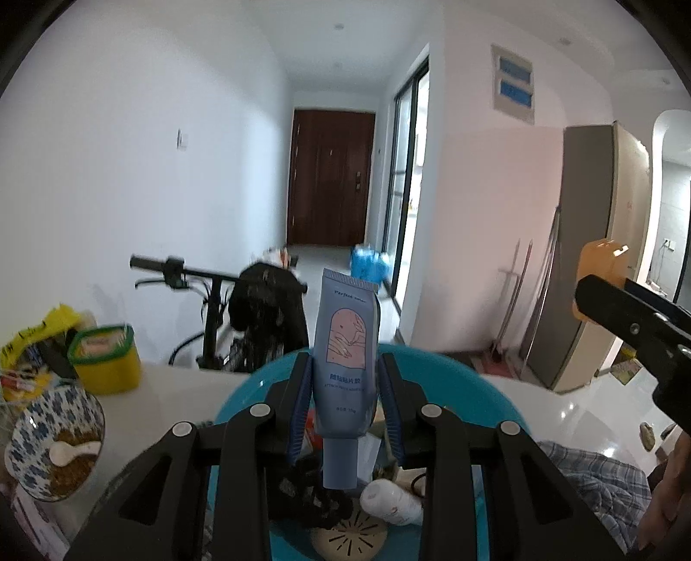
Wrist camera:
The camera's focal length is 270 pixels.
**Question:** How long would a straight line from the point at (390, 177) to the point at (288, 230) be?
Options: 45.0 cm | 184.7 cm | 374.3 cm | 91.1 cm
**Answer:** 184.7 cm

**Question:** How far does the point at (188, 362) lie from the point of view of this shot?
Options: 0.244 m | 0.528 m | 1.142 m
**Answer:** 1.142 m

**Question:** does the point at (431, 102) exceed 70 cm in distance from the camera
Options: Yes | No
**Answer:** Yes

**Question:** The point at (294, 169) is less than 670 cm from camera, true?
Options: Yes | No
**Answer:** Yes

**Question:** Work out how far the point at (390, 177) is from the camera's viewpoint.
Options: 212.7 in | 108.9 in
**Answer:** 108.9 in

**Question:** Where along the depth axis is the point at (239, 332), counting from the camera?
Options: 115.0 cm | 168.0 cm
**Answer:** 115.0 cm

